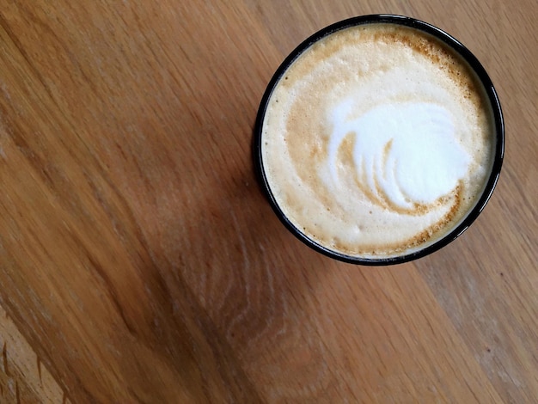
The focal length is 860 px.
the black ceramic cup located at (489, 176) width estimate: 0.085 meters.
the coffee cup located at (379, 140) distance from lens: 0.289 meters.
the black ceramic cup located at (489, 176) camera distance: 0.294 meters.
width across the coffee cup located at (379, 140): 0.086 meters.
